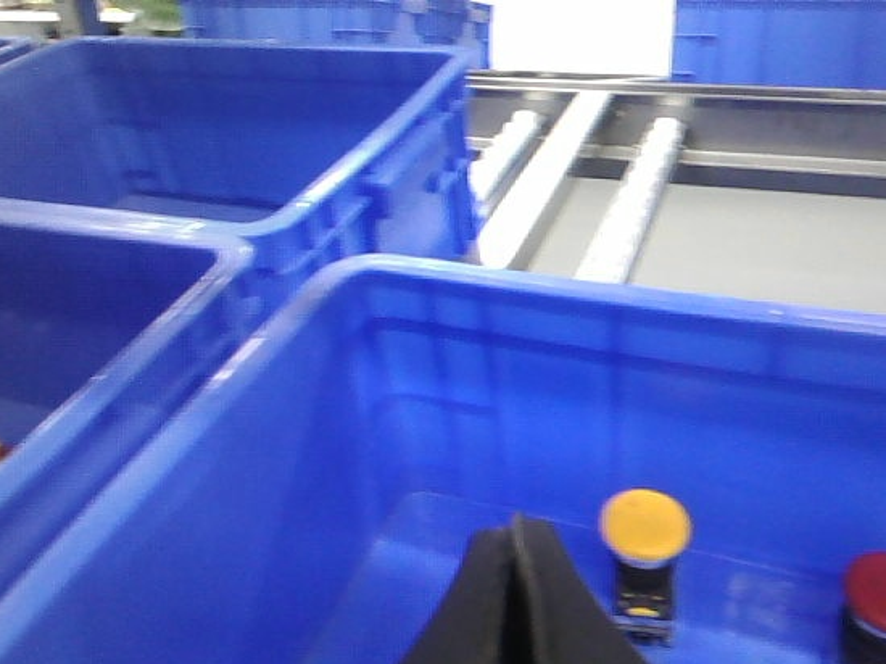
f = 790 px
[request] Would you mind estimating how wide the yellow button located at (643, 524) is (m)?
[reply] 0.039 m.
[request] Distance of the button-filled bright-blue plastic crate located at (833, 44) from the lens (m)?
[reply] 1.186 m.
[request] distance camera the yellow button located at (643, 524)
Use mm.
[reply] 355 mm.
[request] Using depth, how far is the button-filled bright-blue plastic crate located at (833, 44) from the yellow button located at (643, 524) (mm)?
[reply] 1087 mm.
